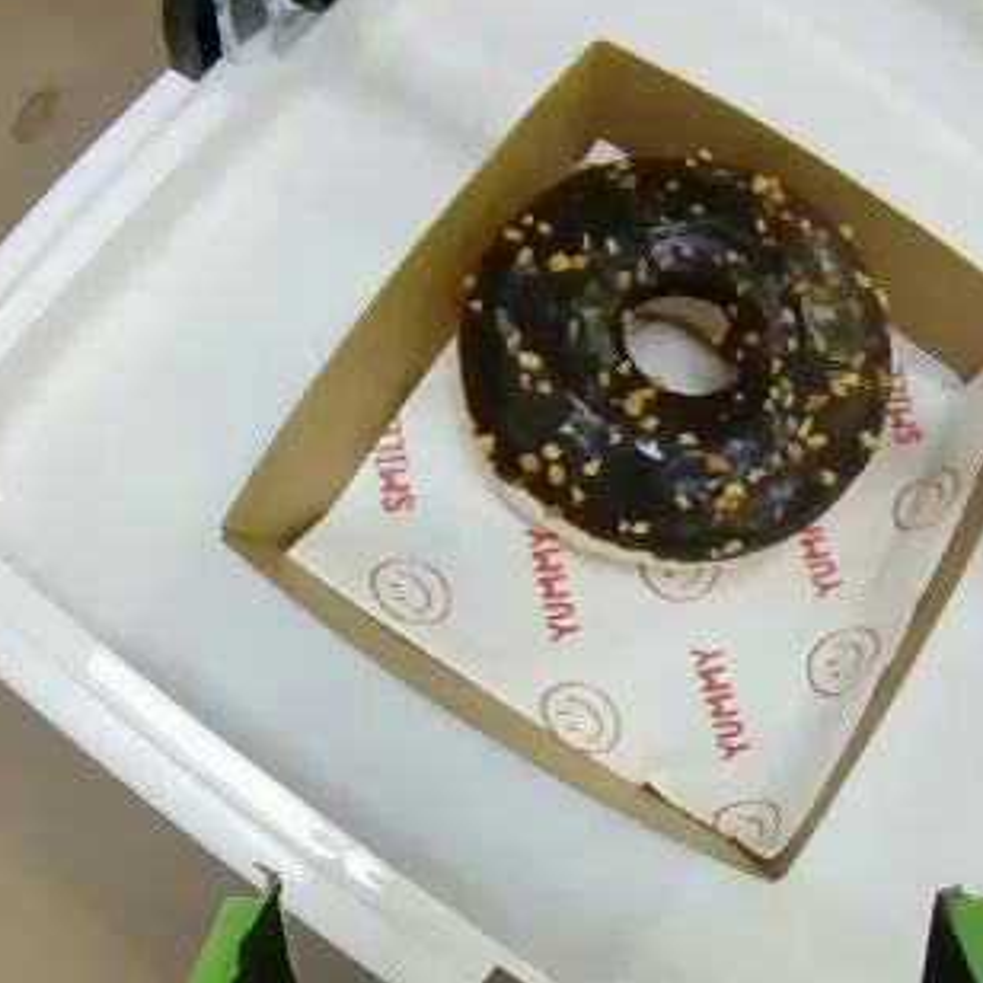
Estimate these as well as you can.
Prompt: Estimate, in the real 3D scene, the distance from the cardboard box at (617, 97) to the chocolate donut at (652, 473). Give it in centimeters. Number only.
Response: 9.4

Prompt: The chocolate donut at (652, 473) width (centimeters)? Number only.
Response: 8.8

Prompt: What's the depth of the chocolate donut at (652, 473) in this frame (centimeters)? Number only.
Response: 22.3

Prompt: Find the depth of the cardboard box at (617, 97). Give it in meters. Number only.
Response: 0.248

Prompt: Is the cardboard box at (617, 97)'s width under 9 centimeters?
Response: Nope.

